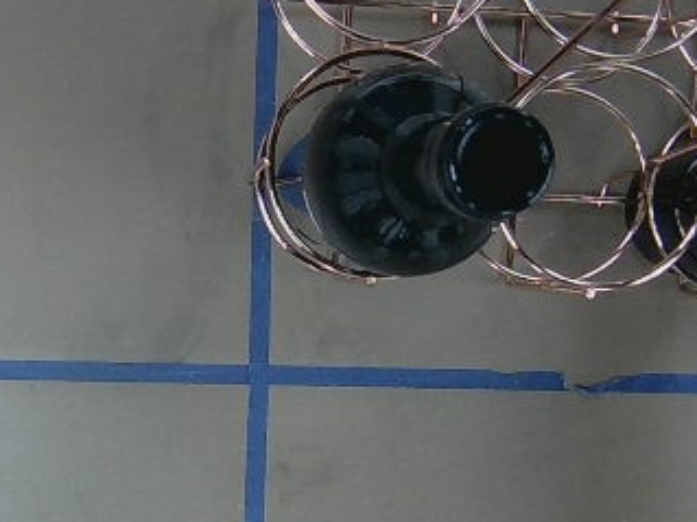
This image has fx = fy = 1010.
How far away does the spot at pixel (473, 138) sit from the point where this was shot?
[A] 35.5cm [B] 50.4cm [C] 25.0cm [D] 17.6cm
[C] 25.0cm

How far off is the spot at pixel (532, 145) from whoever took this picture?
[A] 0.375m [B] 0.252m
[B] 0.252m

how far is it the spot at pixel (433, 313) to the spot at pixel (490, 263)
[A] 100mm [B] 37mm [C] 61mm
[B] 37mm

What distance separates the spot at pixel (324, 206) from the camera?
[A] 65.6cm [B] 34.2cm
[B] 34.2cm

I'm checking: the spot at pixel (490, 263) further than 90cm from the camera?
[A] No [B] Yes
[A] No

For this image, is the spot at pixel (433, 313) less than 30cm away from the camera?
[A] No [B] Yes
[A] No

